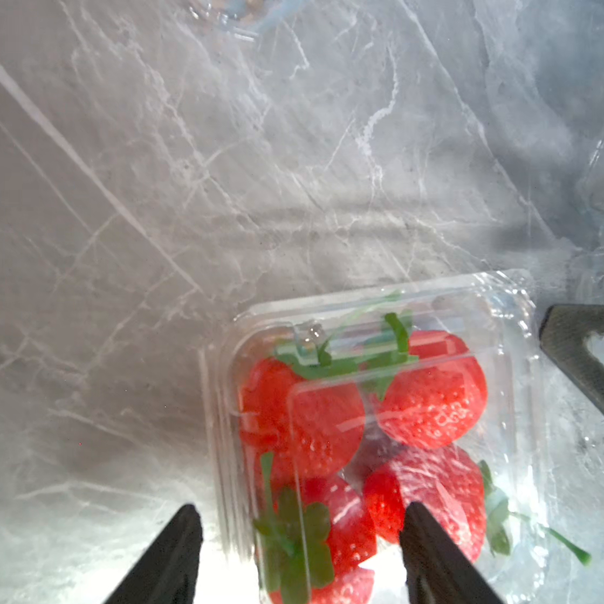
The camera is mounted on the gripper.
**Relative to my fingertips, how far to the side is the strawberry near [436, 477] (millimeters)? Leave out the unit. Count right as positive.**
40

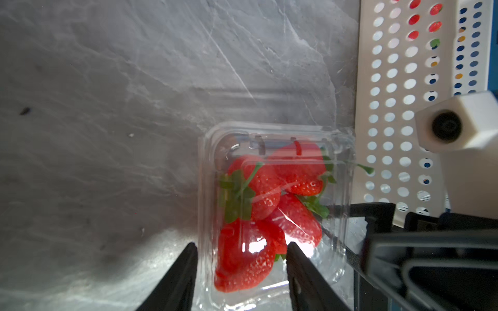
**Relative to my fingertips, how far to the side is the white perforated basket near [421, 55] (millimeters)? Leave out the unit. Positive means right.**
168

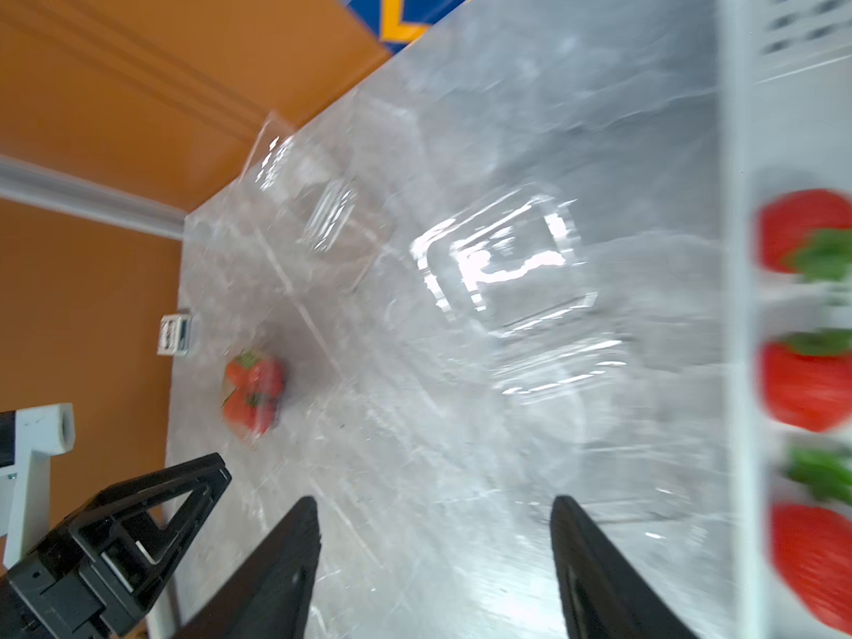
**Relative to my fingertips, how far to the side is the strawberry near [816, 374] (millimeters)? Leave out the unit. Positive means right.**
160

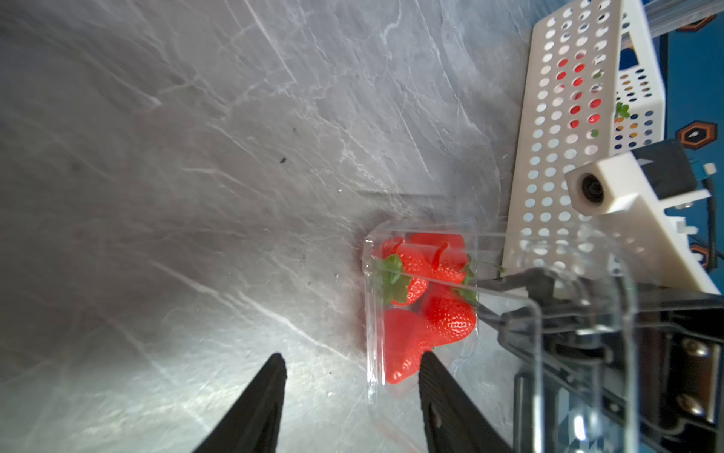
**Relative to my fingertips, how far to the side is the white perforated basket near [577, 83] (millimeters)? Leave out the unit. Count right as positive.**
225

